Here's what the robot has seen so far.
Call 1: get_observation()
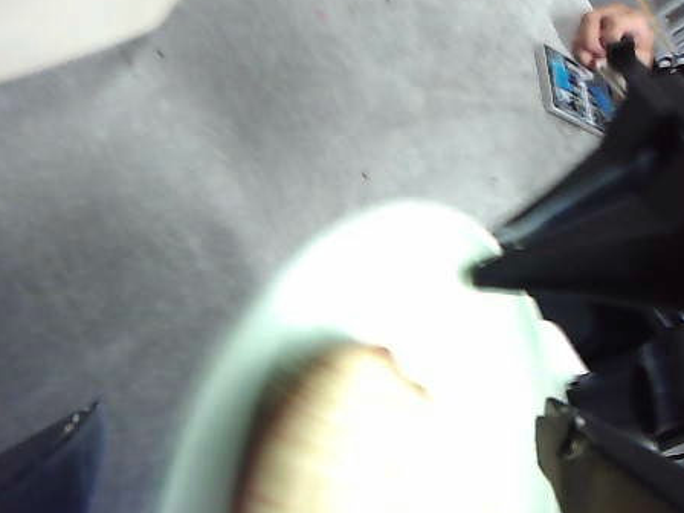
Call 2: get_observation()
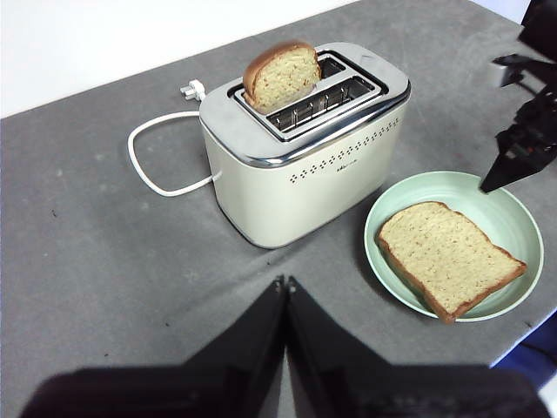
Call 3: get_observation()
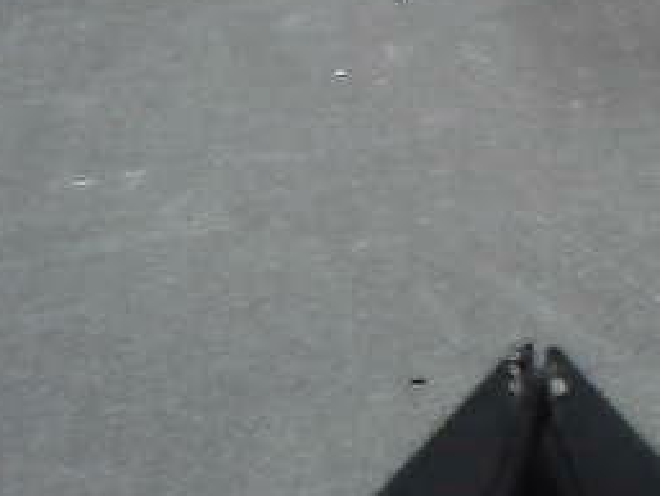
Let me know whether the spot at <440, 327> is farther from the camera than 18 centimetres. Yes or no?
yes
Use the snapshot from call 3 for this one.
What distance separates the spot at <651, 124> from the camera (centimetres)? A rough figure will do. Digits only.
39
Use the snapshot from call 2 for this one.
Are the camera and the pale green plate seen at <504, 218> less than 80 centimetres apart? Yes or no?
yes
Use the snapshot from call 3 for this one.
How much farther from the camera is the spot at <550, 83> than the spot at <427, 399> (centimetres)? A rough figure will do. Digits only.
12
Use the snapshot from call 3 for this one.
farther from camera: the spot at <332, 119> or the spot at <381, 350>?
spot at <332, 119>
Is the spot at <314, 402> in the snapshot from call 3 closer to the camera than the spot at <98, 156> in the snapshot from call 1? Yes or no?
yes
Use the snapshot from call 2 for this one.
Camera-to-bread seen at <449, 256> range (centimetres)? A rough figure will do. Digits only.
48
